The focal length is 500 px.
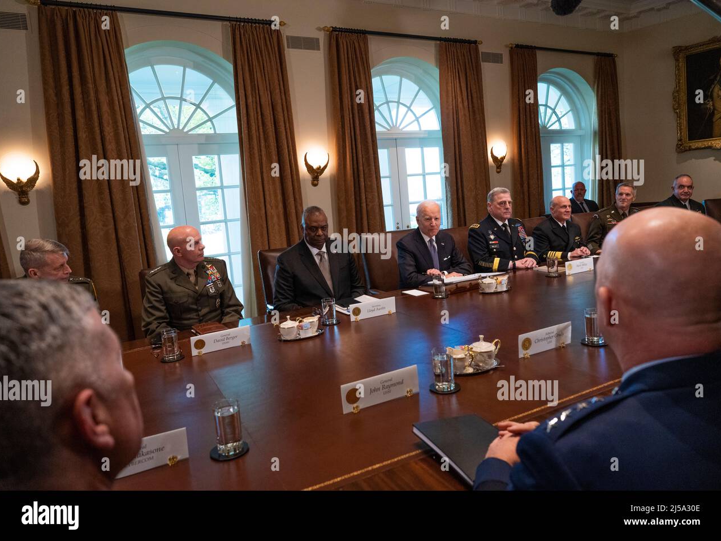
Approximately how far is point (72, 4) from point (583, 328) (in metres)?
4.52

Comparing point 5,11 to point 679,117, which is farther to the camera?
point 679,117

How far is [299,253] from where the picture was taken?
3.55m

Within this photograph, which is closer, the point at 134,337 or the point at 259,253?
the point at 259,253

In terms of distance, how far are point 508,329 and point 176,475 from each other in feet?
4.68

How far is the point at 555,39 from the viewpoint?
702 centimetres

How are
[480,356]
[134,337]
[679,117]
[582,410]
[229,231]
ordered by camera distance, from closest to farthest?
[582,410]
[480,356]
[134,337]
[229,231]
[679,117]

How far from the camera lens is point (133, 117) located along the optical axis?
445 cm

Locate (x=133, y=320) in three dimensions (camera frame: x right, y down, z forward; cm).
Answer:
(-202, 44, 444)

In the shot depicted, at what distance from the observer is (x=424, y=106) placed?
635 centimetres

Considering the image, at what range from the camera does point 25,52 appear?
4025 millimetres

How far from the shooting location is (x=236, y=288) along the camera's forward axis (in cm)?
544

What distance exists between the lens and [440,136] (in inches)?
252

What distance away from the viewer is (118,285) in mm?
4380

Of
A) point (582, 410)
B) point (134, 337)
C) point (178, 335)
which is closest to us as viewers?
point (582, 410)

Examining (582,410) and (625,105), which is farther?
(625,105)

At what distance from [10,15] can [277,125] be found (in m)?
2.27

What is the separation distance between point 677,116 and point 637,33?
1.47 meters

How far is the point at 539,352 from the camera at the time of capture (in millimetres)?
1794

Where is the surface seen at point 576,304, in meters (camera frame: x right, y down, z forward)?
(1.05, 0.17, 2.43)

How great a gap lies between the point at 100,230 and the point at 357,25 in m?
3.41

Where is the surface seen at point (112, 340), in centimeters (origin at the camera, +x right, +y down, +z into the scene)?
(-31, 9, 63)

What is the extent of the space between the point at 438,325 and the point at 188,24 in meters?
3.99
